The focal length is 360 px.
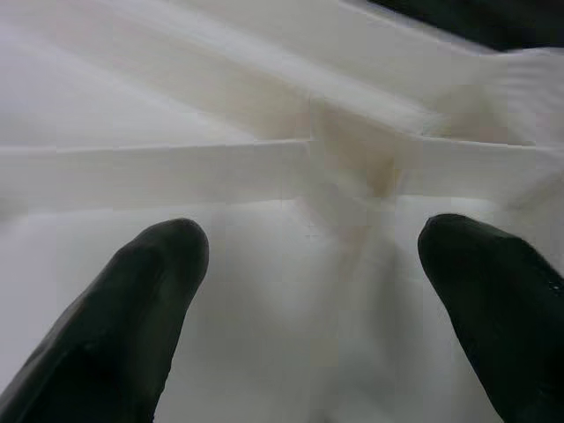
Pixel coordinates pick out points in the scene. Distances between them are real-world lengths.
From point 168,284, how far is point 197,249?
0.064 ft

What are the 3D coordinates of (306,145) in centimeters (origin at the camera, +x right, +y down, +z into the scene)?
(0.8, -2.3, 12.8)

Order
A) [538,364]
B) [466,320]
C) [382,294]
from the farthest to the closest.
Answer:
[382,294]
[466,320]
[538,364]

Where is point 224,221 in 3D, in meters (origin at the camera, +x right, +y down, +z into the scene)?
(-0.023, 0.005, 0.138)

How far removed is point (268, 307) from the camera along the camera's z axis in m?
0.121

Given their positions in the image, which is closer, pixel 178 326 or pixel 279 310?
pixel 178 326

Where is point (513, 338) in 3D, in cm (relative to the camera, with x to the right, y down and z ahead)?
(4.1, 2.3, 6.3)

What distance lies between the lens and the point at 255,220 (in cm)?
13.9

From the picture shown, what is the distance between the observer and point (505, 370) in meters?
0.065

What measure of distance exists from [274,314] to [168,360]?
5.0 cm

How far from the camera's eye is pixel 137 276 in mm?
66

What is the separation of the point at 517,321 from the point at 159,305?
0.065 m

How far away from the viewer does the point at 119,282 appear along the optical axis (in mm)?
64

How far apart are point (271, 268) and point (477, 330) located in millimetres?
72

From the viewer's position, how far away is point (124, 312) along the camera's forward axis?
0.060 m

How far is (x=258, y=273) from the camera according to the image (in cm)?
12.9

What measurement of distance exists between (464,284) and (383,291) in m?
0.042

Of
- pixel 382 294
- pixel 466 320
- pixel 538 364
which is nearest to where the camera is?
pixel 538 364

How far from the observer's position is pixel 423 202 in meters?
0.133

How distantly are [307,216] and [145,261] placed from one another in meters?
0.080

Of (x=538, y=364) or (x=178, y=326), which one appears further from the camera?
(x=178, y=326)

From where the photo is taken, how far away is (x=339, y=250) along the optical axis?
0.132 metres

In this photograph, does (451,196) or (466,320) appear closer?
(466,320)
